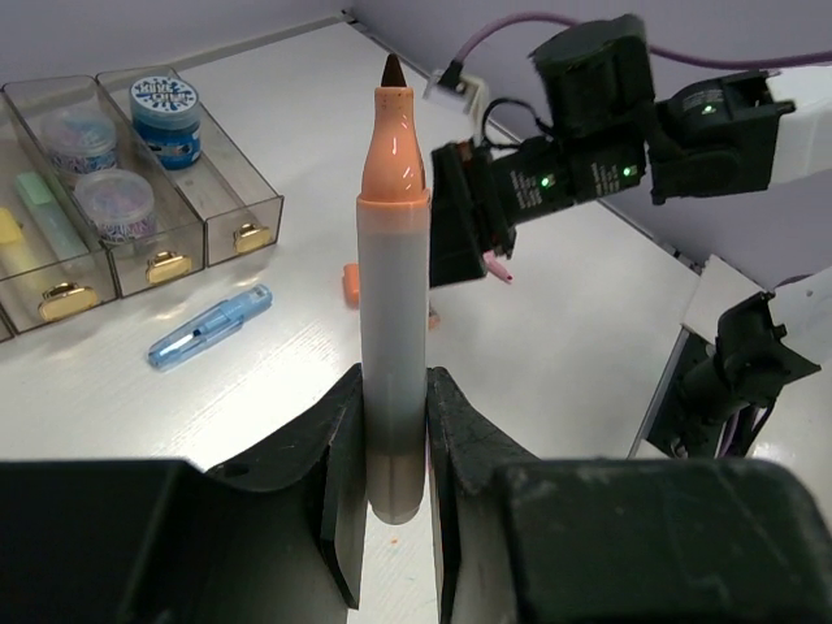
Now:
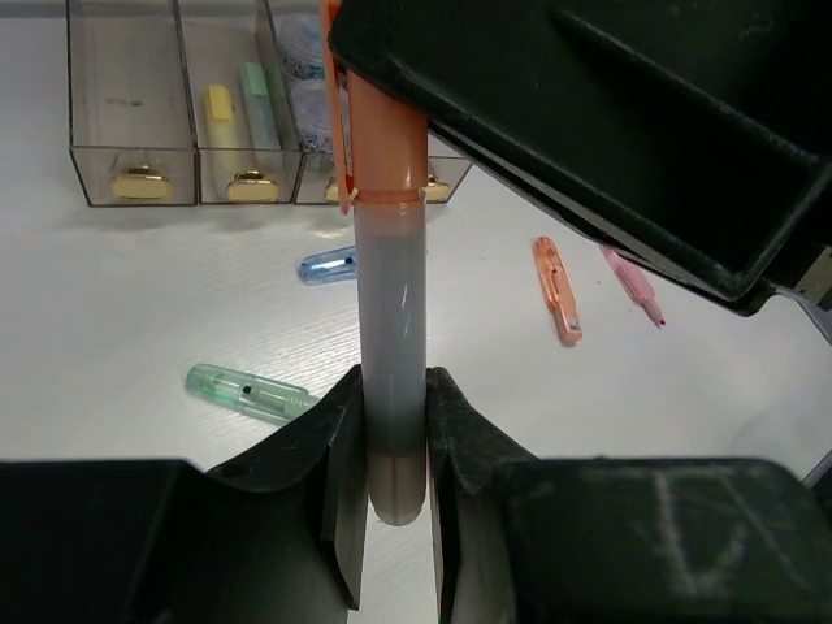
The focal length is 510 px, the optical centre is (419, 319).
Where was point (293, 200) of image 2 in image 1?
[118, 295]
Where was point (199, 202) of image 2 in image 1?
[15, 333]
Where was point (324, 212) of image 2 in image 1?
[156, 295]
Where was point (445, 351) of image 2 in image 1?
[320, 381]
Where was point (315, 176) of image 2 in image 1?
[131, 264]
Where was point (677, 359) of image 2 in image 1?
[532, 305]
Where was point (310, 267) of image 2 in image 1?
[158, 353]
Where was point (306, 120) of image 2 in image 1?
[101, 214]
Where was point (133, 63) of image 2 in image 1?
out of view
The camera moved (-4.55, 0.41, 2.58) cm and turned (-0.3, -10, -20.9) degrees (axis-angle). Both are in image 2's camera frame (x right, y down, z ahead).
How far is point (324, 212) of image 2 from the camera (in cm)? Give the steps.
In image 1: (156, 295)
Lens distortion: small
Corrected for the turn = (156, 295) rotated by (0.3, 10, 20.9) degrees = (282, 223)
Disparity in x = 282 - 324 = -42 px
Pixels from centre = 282 - 419 = -137 px
Depth = (focal length * move right - pixels from centre * move ahead) / disparity = (510 * (-4.55) - (-137) * 2.58) / (-42) = (-2320.5 - (-353.46)) / (-42) = -1967.04 / (-42) = 46.8 cm
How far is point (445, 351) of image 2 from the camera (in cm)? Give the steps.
In image 1: (320, 381)
Lens distortion: small
Corrected for the turn = (320, 381) rotated by (0.3, 10, 20.9) degrees = (394, 354)
Disparity in x = 394 - 445 = -51 px
Pixels from centre = 394 - 419 = -25 px
Depth = (focal length * move right - pixels from centre * move ahead) / disparity = (510 * (-4.55) - (-25) * 2.58) / (-51) = (-2320.5 - (-64.5)) / (-51) = -2256 / (-51) = 44.2 cm
